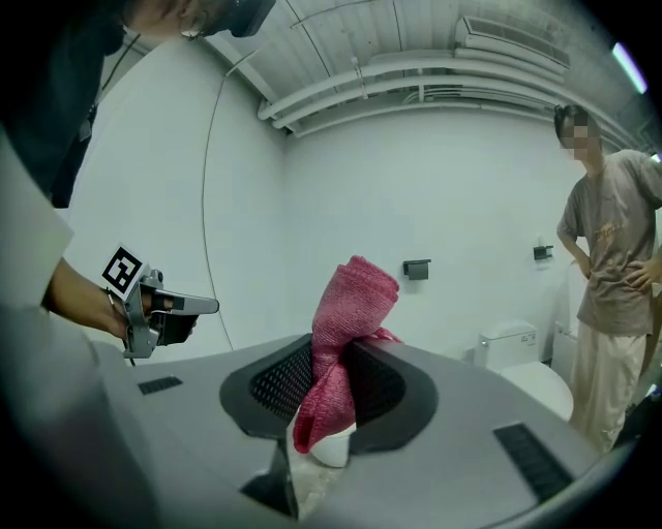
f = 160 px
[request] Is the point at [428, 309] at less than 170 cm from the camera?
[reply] Yes.
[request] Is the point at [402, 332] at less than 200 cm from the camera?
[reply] Yes.
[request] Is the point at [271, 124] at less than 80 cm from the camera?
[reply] No.
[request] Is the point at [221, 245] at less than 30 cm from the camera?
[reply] No.
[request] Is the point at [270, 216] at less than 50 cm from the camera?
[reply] No.
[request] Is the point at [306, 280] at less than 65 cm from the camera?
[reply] No.
